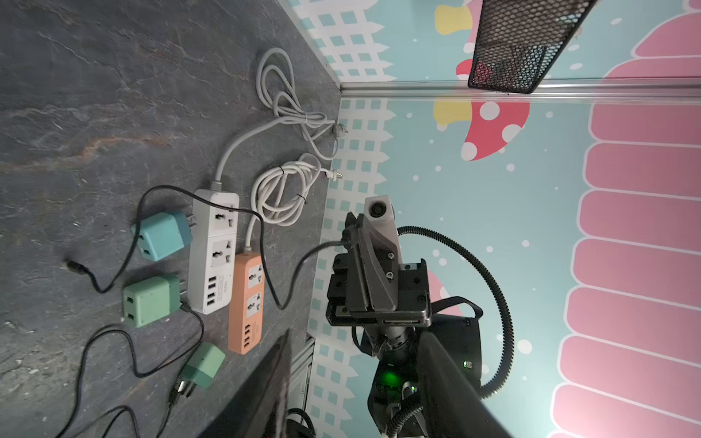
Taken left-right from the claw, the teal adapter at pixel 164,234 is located 0.209 m to the left.
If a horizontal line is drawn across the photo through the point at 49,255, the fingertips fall below it.
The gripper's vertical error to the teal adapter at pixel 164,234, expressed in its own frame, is 0.054 m down.
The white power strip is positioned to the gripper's left.
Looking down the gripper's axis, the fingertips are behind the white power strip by 0.212 m.
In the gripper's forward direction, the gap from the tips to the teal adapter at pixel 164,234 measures 0.169 m.
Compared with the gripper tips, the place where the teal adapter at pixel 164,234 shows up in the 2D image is higher.
